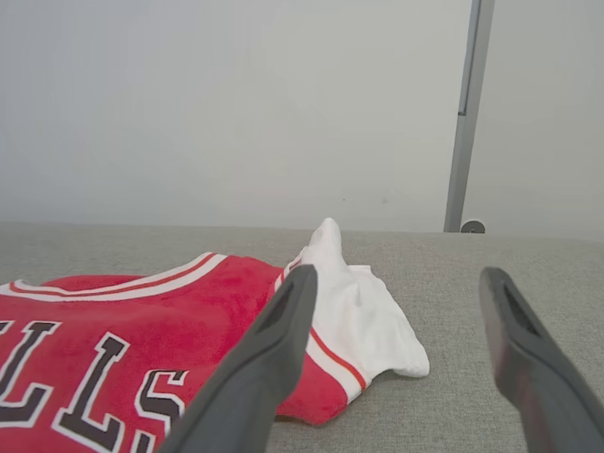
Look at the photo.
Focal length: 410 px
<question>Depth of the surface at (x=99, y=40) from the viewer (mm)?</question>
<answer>572 mm</answer>
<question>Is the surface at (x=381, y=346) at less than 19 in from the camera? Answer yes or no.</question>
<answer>yes</answer>
